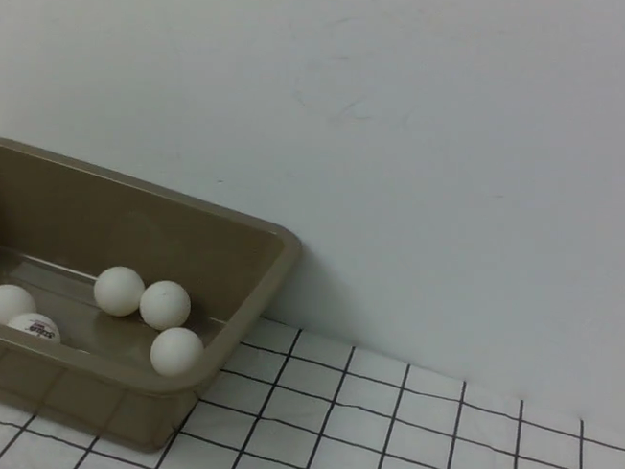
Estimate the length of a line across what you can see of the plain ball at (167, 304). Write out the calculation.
True span: about 3.9 cm
Edges: (140, 311), (189, 299)
Apparent span = sqrt((189 - 140)^2 + (311 - 299)^2) = 50 px
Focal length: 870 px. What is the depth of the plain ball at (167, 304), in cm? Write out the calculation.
Depth = focal length * true span / apparent span = 870 * 3.9 / 50 = 67.9 cm
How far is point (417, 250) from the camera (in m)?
0.674
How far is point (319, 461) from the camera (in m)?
0.620
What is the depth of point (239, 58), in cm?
63.8
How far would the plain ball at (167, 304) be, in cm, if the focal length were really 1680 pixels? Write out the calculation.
Depth = focal length * true span / apparent span = 1680 * 3.9 / 50 = 131.0 cm
